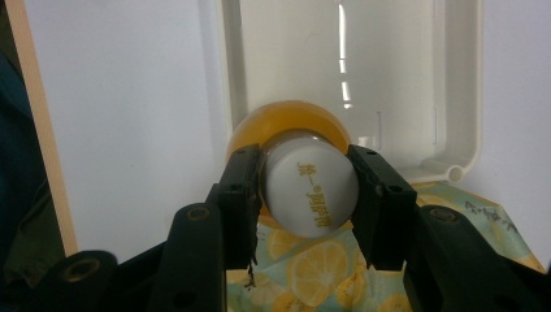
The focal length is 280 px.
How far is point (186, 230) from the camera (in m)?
0.066
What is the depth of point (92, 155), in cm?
23.8
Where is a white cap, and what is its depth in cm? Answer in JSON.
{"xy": [311, 180], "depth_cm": 8.9}
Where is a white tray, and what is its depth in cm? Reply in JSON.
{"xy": [404, 43], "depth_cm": 25.1}
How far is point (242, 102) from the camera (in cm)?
24.3
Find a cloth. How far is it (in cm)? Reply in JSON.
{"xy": [312, 276], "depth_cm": 17.9}
